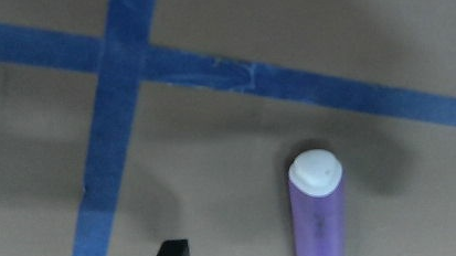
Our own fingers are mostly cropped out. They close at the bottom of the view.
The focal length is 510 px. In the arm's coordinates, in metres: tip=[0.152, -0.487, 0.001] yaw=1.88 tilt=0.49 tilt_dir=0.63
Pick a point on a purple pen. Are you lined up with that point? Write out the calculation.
Purple pen: pixel (320, 246)
Going straight down, the gripper lands at: (317, 233)
Error right in the image ≈ 0.002 m
Error up in the image ≈ -0.007 m
Image right, in the arm's axes = (cos(yaw), sin(yaw)) = (cos(1.88), sin(1.88)) = (-0.304, 0.953)
Image up, in the arm's axes = (-sin(yaw), cos(yaw)) = (-0.953, -0.304)
Move = error right × image right + error up × image up = 0.002 × (-0.304, 0.953) + (-0.007) × (-0.953, -0.304) = (0.006, 0.004) m
Target = tip + move = (0.152, -0.487) + (0.006, 0.004) = (0.158, -0.483) m
Length of the move = √(0.006² + 0.004²) = 0.007 m
Lined up (within 0.02 m)? 0.007 < 0.02, so yes
